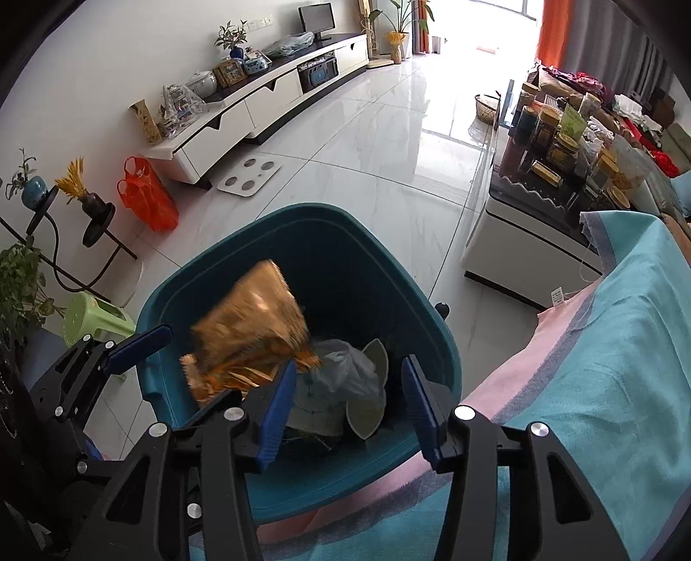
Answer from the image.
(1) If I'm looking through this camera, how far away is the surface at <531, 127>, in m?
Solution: 0.606 metres
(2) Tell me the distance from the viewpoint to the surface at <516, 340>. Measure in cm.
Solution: 75.7 centimetres
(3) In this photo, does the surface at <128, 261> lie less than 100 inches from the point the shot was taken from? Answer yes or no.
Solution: Yes
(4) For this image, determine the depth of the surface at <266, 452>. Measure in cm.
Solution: 6.8 centimetres
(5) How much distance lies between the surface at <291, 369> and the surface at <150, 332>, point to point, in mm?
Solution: 115 millimetres
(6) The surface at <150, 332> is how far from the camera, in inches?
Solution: 5.6 inches
